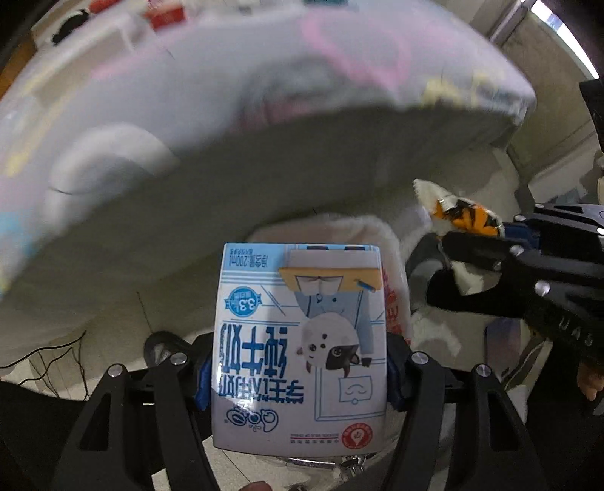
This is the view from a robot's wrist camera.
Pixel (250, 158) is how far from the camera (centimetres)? 14.5 cm
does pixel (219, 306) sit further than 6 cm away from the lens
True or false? true
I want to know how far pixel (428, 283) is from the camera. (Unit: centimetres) 44.5 cm
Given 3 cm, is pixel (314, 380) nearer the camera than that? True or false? false
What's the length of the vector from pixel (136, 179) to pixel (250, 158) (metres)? 0.076 m
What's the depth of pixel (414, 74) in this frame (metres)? 0.125 m
